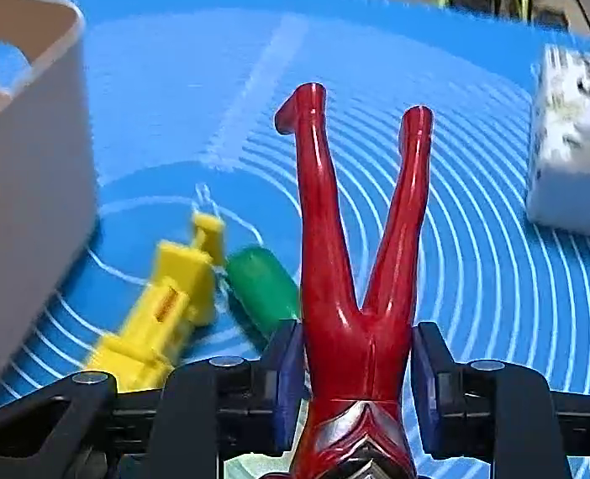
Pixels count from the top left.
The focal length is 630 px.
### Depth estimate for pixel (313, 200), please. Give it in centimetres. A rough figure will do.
The depth is 14cm.

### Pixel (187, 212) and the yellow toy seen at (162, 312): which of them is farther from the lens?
I think pixel (187, 212).

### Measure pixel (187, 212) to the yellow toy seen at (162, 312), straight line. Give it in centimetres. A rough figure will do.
~10cm

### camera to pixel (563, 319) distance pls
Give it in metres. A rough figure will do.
Its depth is about 0.28m.

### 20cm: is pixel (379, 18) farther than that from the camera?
Yes

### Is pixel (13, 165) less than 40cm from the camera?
Yes

